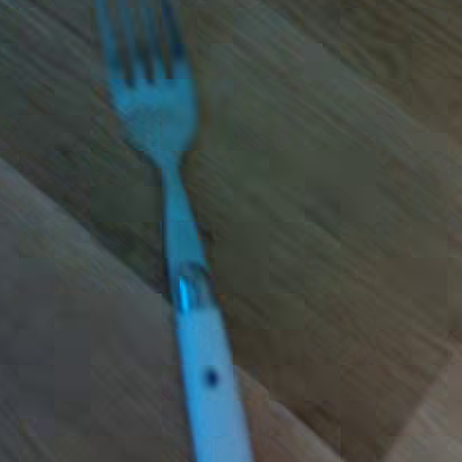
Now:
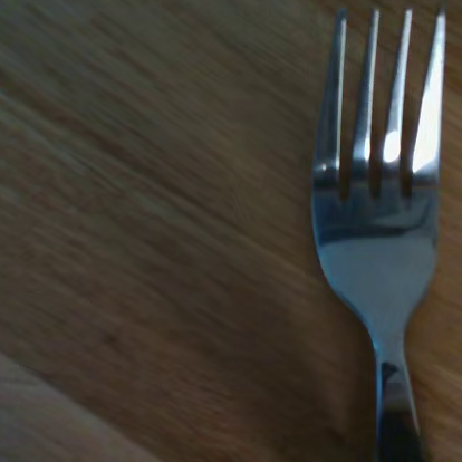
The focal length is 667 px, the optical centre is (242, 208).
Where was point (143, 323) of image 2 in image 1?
[87, 146]
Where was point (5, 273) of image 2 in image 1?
[2, 103]
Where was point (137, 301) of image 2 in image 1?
[85, 132]
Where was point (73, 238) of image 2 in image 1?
[51, 87]
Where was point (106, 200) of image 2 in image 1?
[77, 68]
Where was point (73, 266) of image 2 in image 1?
[47, 104]
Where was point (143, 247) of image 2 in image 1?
[95, 99]
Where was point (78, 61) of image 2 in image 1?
out of view
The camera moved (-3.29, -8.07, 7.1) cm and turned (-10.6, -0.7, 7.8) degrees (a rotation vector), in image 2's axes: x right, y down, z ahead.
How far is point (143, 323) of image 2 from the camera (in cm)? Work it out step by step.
Same point in image 1: (87, 146)
Lens distortion: small
Without the rotation = (87, 146) rotated by (10.6, 0.7, -7.8) degrees = (75, 41)
Shift in y = 41 - 323 = -282 px
Pixels from centre = 41 - 208 = -167 px
Depth = (focal length * move down - pixels from centre * move ahead) / shift = (667 * (-8.07) - (-167) * 7.1) / (-282) = (-5382.69 - (-1185.7)) / (-282) = -4196.99 / (-282) = 14.9 cm
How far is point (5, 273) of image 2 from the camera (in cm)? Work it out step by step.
Same point in image 1: (2, 103)
Lens distortion: small
Without the rotation = (2, 103) rotated by (10.6, 0.7, -7.8) degrees = (-20, 8)
Shift in y = 8 - 273 = -265 px
Pixels from centre = 8 - 208 = -200 px
Depth = (focal length * move down - pixels from centre * move ahead) / shift = (667 * (-8.07) - (-200) * 7.1) / (-265) = (-5382.69 - (-1420)) / (-265) = -3962.69 / (-265) = 15.0 cm
